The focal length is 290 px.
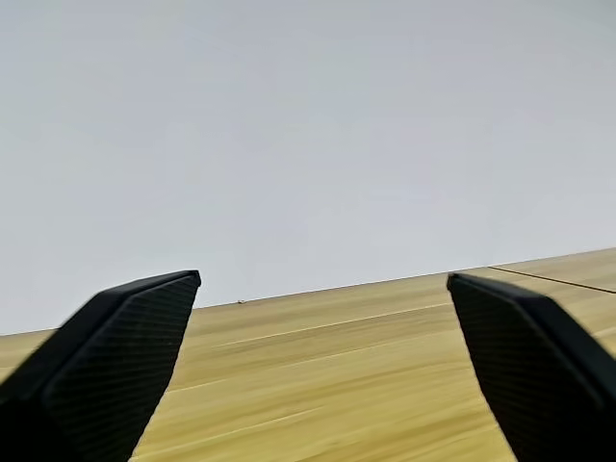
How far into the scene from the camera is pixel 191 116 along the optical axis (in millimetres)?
650

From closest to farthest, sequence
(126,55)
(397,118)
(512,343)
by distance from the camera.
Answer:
1. (512,343)
2. (126,55)
3. (397,118)

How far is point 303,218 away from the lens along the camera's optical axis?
0.778 metres

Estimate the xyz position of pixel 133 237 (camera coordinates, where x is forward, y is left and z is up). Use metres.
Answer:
(0.675, 0.415, 0.028)

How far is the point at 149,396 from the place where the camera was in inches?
2.75

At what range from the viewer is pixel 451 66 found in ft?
2.588

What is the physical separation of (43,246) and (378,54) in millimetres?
898

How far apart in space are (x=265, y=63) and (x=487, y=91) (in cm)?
62.8

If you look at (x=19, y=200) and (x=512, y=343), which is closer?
(x=512, y=343)

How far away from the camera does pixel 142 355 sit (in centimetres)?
6.7

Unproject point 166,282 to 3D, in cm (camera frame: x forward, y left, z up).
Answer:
(7.8, 3.9, -0.9)

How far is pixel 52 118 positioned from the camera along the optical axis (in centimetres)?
57.9

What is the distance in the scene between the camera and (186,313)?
88 mm

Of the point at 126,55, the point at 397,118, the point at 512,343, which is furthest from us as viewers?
the point at 397,118

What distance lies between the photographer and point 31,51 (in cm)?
54.4

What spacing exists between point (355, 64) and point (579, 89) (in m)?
0.746

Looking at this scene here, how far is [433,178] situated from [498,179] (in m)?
0.225

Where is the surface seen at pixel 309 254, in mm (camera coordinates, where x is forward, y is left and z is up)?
(807, 9, -15)

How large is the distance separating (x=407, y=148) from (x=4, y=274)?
100.7cm

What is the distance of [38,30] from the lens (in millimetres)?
539

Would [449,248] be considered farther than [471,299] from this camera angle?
Yes

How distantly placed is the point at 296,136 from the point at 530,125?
2.382ft

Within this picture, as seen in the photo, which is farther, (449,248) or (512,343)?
(449,248)
